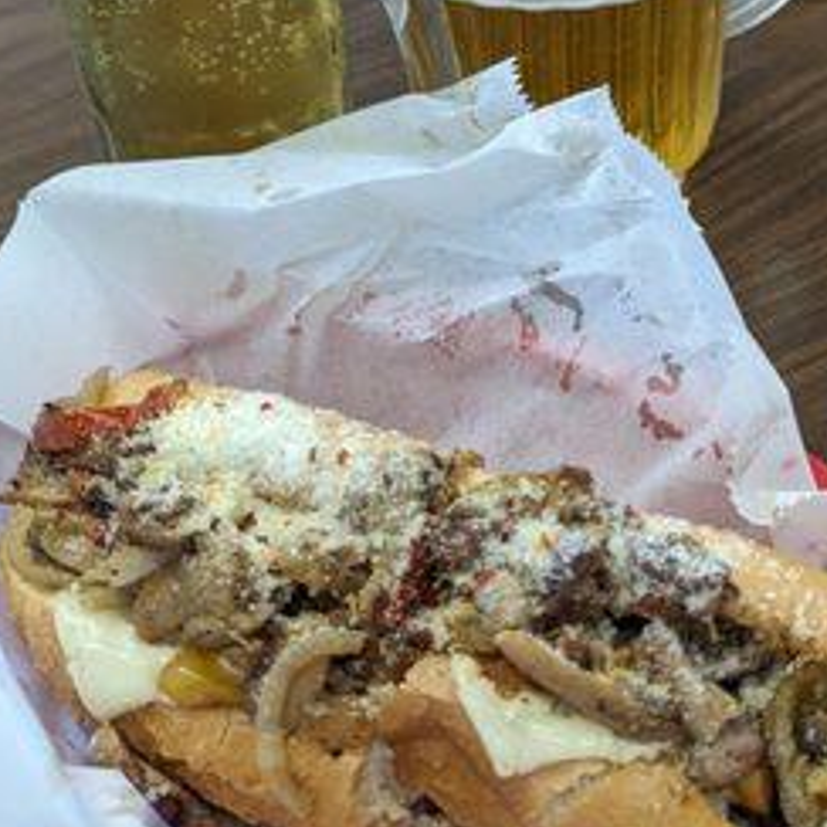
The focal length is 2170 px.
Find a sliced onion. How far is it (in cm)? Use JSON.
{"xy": [293, 699], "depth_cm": 50.9}
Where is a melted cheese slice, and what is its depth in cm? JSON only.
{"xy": [533, 727], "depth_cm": 49.4}
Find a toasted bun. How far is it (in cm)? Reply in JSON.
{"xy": [232, 750], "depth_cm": 51.0}
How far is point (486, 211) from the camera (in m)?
0.590
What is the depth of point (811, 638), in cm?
49.7
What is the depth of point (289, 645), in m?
0.512
